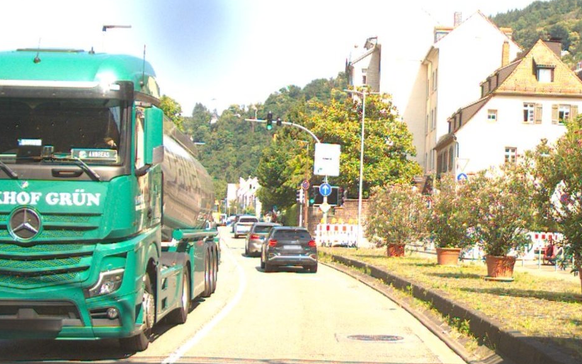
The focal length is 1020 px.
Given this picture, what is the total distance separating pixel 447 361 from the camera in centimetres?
1225

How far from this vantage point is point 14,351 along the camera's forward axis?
13.4 m

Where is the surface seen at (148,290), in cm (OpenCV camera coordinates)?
(-181, 132, 1315)

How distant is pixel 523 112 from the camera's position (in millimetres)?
70239

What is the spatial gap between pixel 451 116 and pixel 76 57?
221 ft

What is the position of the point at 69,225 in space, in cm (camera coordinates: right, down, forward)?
(-259, 50, 1220)

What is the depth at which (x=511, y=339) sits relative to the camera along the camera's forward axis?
38.4 feet

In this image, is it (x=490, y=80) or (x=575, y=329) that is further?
(x=490, y=80)

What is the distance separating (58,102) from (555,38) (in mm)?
66941

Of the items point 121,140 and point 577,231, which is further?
point 577,231

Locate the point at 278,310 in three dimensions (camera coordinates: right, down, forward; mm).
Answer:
(-243, 2376, 19662)

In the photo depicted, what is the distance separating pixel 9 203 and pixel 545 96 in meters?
61.7

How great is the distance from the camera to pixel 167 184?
48.1ft

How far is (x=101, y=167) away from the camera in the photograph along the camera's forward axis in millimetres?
12338

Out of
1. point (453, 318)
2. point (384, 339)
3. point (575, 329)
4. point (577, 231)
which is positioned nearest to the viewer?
point (575, 329)

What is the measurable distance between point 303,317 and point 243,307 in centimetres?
250

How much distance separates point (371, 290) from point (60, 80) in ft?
48.6

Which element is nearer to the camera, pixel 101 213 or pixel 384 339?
pixel 101 213

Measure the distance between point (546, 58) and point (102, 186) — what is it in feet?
207

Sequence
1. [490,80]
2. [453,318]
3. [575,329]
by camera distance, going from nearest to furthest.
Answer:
[575,329]
[453,318]
[490,80]

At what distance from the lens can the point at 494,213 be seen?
81.9 feet

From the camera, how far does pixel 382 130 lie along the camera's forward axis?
72783mm

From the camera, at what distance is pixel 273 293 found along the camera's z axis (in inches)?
962
